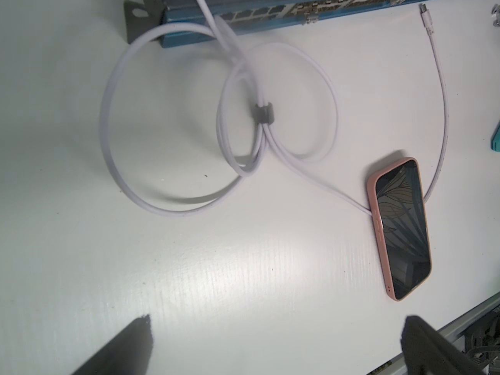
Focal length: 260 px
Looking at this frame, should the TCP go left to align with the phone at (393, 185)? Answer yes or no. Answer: no
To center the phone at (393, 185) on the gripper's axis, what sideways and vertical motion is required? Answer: Shift 131 mm right and 47 mm down.
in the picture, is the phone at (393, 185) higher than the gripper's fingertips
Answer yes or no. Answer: Yes.
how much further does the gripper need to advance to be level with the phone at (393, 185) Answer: The phone at (393, 185): 192 mm.
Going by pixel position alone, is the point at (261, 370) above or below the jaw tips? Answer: The point at (261, 370) appears below the jaw tips in the image.
